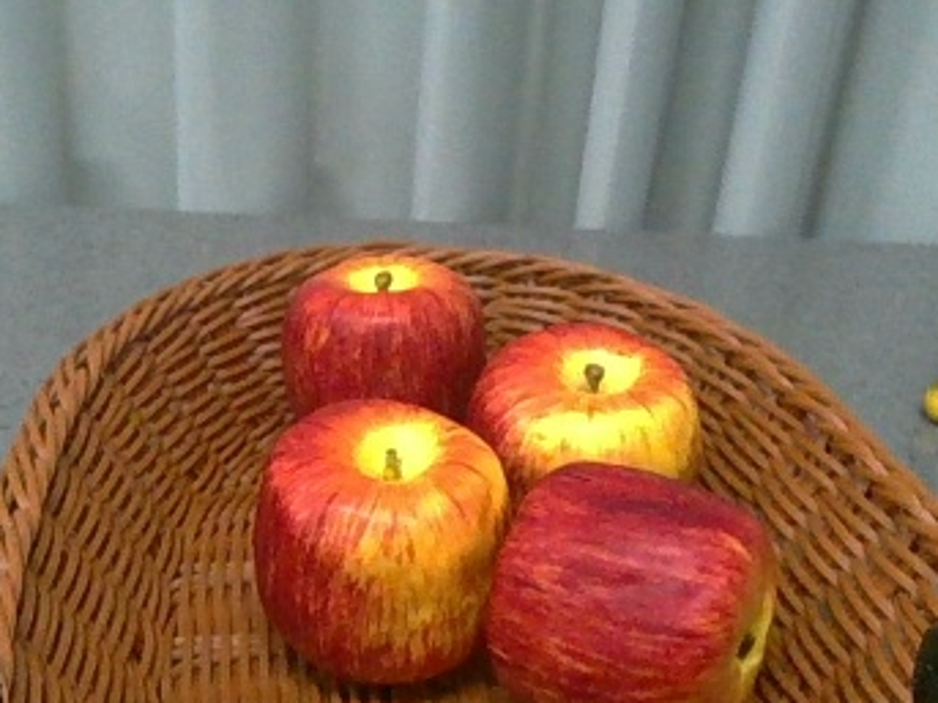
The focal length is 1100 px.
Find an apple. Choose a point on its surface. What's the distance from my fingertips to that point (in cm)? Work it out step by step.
Where the fingertips would meet: at (434, 648), depth ~ 10.2 cm
Apple: at (633, 592), depth ~ 24.2 cm
Forward = object depth - fingertip depth = 24.2 - 10.2 = 14.0 cm
Right of the fingertips ~ 5.6 cm
Down from the fingertips ~ 1.7 cm
Total distance = sqrt(forward**2 + right**2 + down**2) = sqrt(14.0**2 + 5.6**2 + 1.7**2) = 15.2 cm
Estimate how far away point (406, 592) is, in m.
0.261
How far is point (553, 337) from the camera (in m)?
0.336
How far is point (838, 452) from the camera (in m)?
0.310
